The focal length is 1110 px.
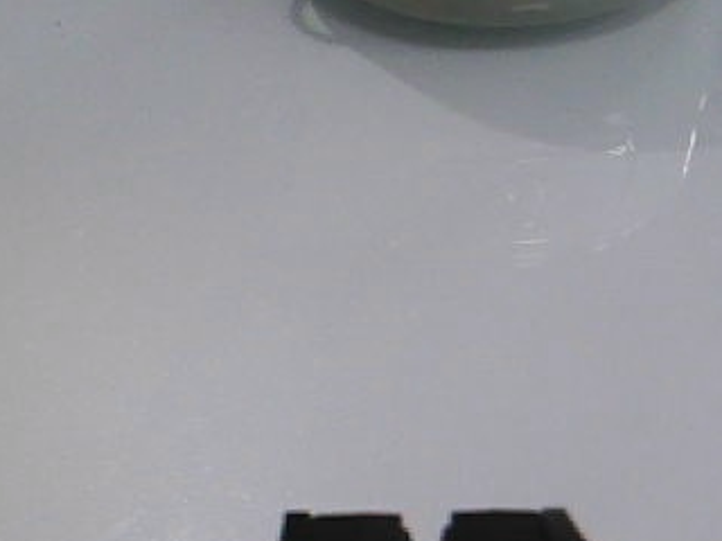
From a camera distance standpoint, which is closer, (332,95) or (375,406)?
(375,406)

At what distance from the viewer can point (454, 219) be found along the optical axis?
46.4cm

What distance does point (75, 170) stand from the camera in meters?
0.51

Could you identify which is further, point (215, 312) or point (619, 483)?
point (215, 312)

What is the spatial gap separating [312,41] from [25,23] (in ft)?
0.52

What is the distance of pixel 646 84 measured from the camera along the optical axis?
1.740 ft

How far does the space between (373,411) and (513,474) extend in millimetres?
56

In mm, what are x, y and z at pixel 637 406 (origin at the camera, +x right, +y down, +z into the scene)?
(96, 47, 382)

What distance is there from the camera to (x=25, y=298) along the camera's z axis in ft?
1.48

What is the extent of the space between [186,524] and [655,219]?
0.23 metres

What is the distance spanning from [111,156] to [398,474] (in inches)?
9.03

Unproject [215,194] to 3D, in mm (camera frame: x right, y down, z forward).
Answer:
(-64, -33, 491)

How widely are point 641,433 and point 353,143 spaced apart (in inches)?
8.08

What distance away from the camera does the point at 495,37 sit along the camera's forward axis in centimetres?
57.0

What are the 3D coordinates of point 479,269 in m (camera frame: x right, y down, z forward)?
(0.047, 0.000, 0.440)

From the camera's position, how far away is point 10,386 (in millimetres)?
417

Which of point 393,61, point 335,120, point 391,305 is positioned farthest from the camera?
point 393,61

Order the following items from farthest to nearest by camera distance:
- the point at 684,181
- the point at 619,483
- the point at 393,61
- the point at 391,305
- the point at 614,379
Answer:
the point at 393,61
the point at 684,181
the point at 391,305
the point at 614,379
the point at 619,483

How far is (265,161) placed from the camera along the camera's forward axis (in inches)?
19.94

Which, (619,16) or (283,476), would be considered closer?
(283,476)

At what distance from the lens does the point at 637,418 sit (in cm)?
37.7

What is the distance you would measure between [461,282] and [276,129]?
138 mm

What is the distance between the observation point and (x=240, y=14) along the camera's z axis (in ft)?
1.98
